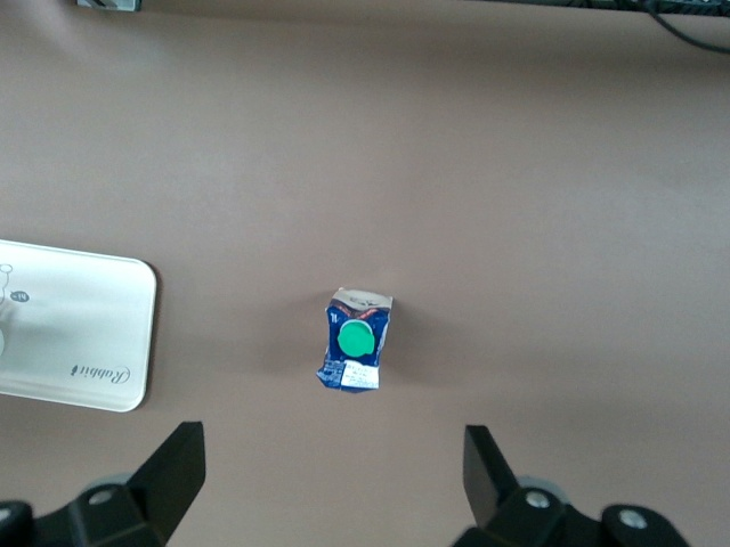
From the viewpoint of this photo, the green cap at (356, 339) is 42 cm away.
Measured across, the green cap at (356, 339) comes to 3 cm.
